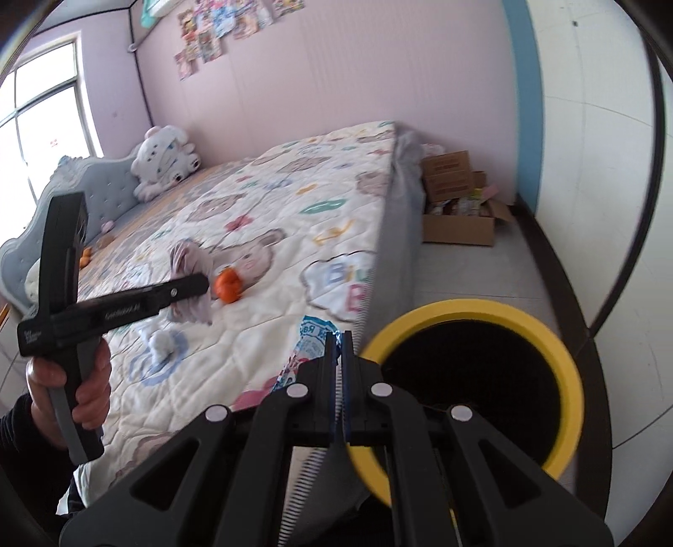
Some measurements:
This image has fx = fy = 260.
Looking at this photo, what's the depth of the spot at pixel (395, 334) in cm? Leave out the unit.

30.0

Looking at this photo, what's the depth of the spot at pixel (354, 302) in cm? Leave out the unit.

32.3

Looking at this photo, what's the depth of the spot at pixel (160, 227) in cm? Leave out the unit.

92.0

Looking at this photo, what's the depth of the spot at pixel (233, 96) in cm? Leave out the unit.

148.3

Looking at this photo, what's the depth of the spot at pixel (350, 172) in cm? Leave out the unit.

73.9

